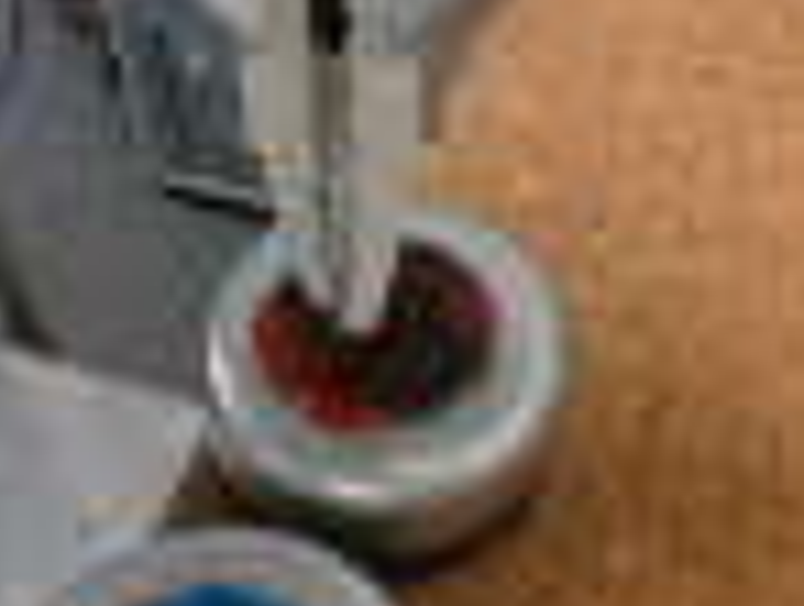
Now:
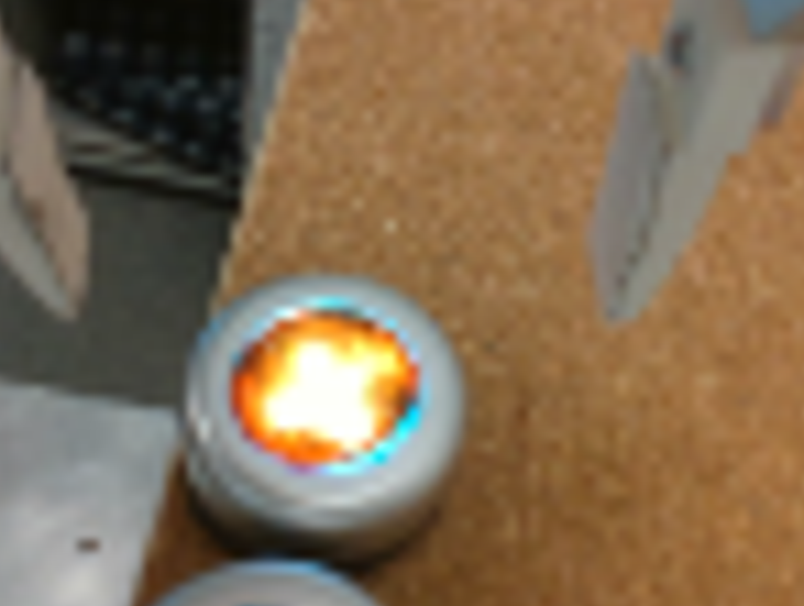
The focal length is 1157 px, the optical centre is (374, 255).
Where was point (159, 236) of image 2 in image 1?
hidden
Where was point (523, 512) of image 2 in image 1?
[640, 534]
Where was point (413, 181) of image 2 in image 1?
[553, 133]
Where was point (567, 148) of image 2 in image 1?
[757, 107]
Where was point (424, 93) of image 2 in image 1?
[582, 39]
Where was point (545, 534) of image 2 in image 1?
[667, 566]
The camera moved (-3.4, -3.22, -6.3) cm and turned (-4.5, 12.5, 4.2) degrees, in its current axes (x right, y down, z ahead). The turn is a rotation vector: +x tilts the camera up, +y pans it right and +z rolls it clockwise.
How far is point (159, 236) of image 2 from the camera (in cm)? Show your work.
Match in image 1: hidden, so can't triangulate
Estimated depth: about 207.2 cm
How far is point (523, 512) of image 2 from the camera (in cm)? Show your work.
Match in image 1: (640, 534)
Lens distortion: small
With the camera's turn undone = (640, 534) rotated by (4.5, -12.5, -4.2) degrees = (397, 423)
Disparity in x = 397 - 523 = -126 px
Pixels from centre = 397 - 374 = 23 px
Depth = (focal length * move right - pixels from centre * move ahead) / disparity = (1157 * (-3.4) - 23 * (-6.3)) / (-126) = (-3933.8 - (-144.9)) / (-126) = -3788.9 / (-126) = 30.1 cm
